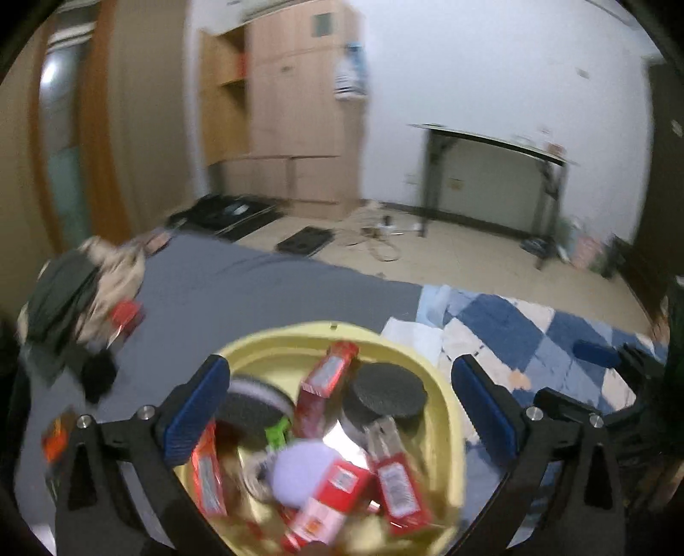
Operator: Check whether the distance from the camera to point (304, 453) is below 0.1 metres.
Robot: No.
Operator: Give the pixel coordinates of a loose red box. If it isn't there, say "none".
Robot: (124, 314)
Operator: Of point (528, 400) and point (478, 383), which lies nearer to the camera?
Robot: Point (478, 383).
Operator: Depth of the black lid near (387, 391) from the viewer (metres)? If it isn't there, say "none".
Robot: ~0.191 metres.
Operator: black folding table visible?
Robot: Yes.
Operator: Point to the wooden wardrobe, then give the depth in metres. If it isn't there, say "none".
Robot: (295, 116), 1.432 metres
